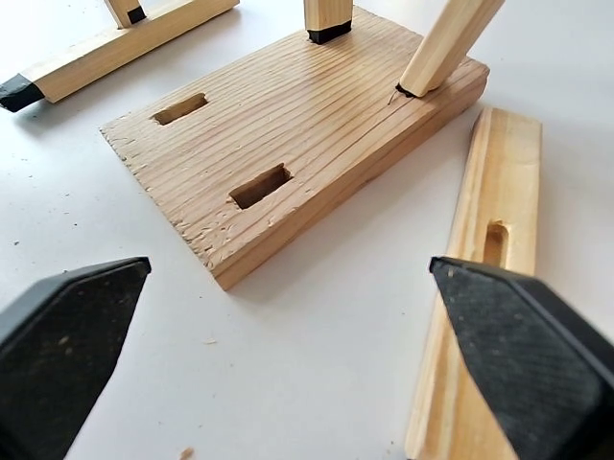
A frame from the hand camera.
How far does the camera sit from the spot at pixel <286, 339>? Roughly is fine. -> The range from the camera to the spot at pixel <286, 339> is 14 centimetres.
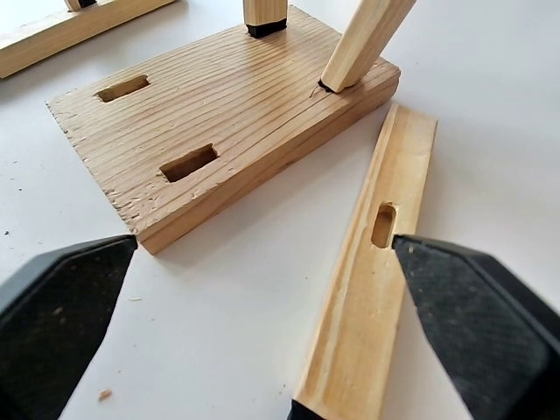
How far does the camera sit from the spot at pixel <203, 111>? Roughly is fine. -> The range from the camera to the spot at pixel <203, 111> is 17 centimetres.
